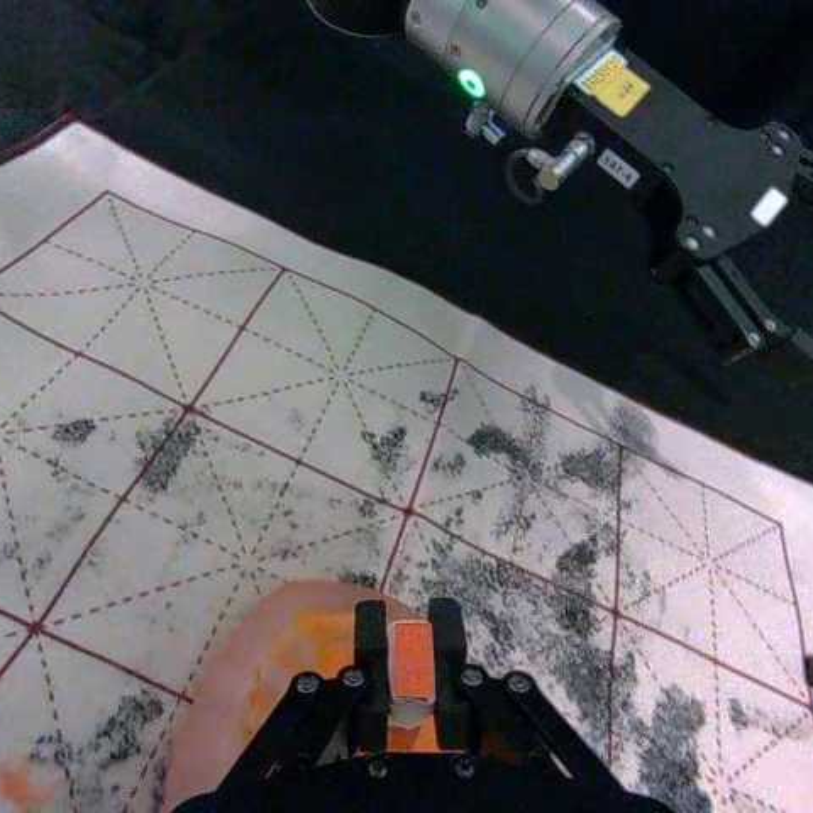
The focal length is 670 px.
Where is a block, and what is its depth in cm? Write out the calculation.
Location: (414, 659)
Edge pixels: (411, 620), (414, 727)
Apparent size = sqrt((414 - 411)^2 + (727 - 620)^2) = 107 px
Actual size: about 2.4 cm
Distance from the camera = focal length * actual size / apparent size = 670 * 2.4 / 107 = 15.0 cm
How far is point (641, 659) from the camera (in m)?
0.271
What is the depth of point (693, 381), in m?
0.407
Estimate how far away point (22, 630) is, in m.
0.201
